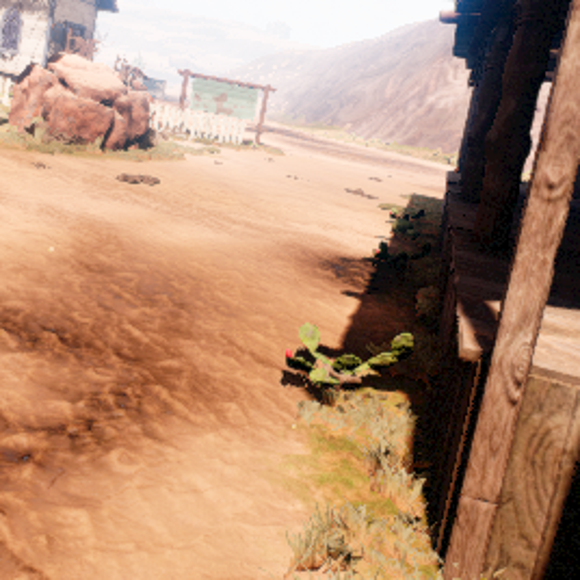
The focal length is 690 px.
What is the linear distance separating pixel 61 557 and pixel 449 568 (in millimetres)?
1556

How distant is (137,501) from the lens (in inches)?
128

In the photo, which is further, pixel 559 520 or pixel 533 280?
pixel 559 520

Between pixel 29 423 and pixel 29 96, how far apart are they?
14102 millimetres

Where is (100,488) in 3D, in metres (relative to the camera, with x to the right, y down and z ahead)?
(-0.87, 0.86, 3.29)

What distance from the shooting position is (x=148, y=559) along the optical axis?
291cm

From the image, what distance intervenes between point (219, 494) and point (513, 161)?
3617 mm

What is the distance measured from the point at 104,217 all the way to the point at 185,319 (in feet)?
11.9

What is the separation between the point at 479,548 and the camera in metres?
3.09

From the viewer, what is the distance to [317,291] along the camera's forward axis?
7.30m

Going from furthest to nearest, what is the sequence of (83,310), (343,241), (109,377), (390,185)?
(390,185)
(343,241)
(83,310)
(109,377)

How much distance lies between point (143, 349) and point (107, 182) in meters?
7.10

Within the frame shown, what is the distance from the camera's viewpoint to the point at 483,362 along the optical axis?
121 inches

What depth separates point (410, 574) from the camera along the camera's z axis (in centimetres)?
307

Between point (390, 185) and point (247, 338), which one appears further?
point (390, 185)

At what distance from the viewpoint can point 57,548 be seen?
2853 millimetres

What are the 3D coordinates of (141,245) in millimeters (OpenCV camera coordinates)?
(-1672, -542, 7670)

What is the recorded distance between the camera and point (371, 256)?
961 cm

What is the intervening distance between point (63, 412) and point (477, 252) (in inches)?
131

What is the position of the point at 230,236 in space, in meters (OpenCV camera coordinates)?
(-0.79, -0.74, 8.94)

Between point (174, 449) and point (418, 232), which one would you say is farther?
point (418, 232)

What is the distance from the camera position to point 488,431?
2964mm

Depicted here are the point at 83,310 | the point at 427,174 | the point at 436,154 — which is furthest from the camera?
the point at 436,154
